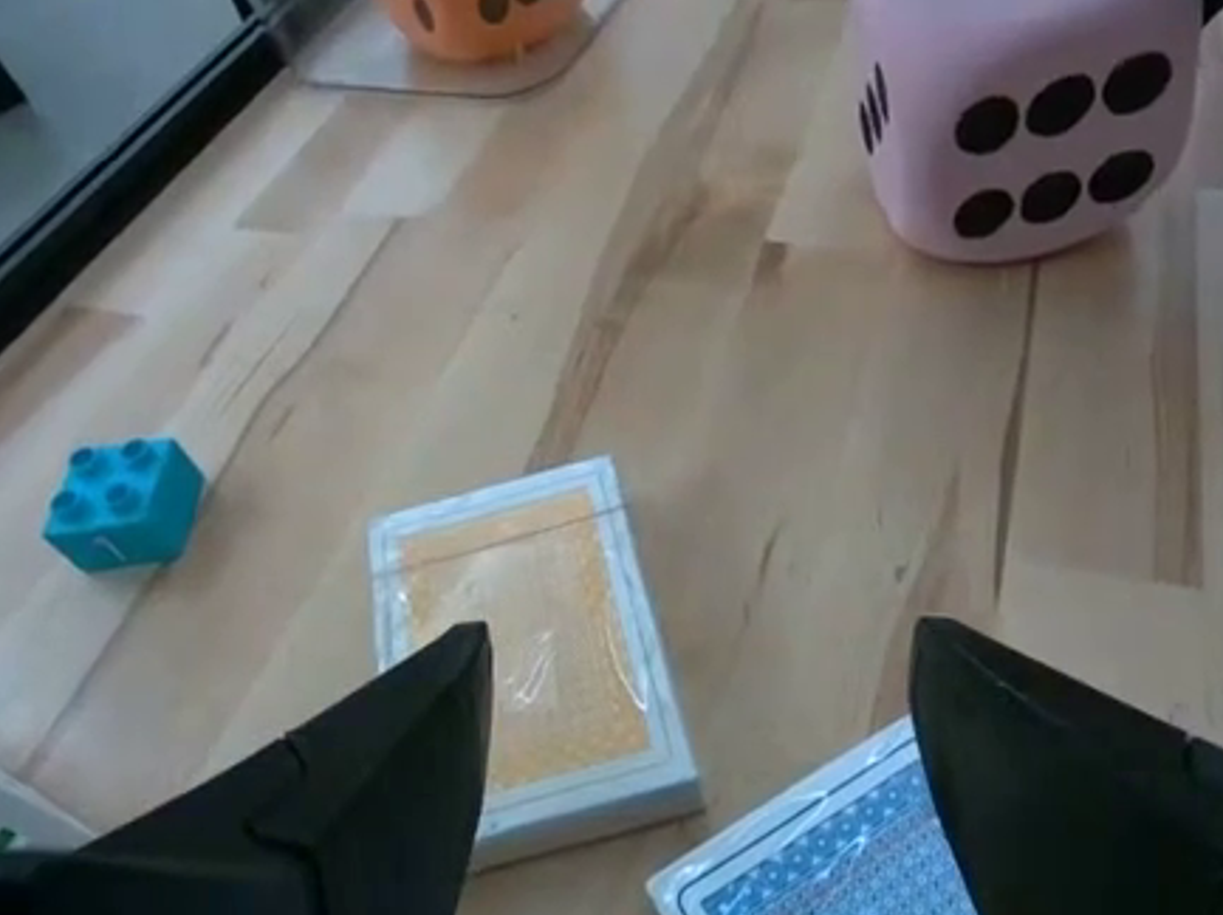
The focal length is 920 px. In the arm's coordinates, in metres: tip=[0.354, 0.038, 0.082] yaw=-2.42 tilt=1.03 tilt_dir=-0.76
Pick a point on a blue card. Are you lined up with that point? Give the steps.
Blue card: at (843, 885)
Where the gripper would land if it went straight down: (747, 861)
Gap right in the picture ≈ 0.017 m
Gap up in the picture ≈ -0.005 m
Picture right, in the arm's axes = (cos(yaw), sin(yaw)) = (cos(-2.42), sin(-2.42)) = (-0.751, -0.661)
Picture up, in the arm's axes = (-sin(yaw), cos(yaw)) = (0.661, -0.751)
Move = gap right × picture right + gap up × picture up = 0.017 × (-0.751, -0.661) + (-0.005) × (0.661, -0.751) = (-0.016, -0.007) m
Goal = tip + move = (0.354, 0.038) + (-0.016, -0.007) = (0.338, 0.031) m
Distance to move = √((-0.016)² + (-0.007)²) = 0.017 m
Lined up (within 0.02 m)? 0.017 < 0.02, so yes
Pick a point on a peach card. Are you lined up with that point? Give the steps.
Peach card: at (535, 659)
Where the gripper would land if it went straight down: (747, 861)
Gap right in the picture ≈ -0.043 m
Gap up in the picture ≈ 0.046 m
Picture right, in the arm's axes = (cos(yaw), sin(yaw)) = (cos(-2.42), sin(-2.42)) = (-0.751, -0.661)
Picture up, in the arm's axes = (-sin(yaw), cos(yaw)) = (0.661, -0.751)
Move = gap right × picture right + gap up × picture up = -0.043 × (-0.751, -0.661) + 0.046 × (0.661, -0.751) = (0.063, -0.006) m
Goal = tip + move = (0.354, 0.038) + (0.063, -0.006) = (0.417, 0.032) m
Distance to move = √(0.063² + (-0.006)²) = 0.063 m
Lined up (within 0.02 m)? 0.063 ≥ 0.02, so no
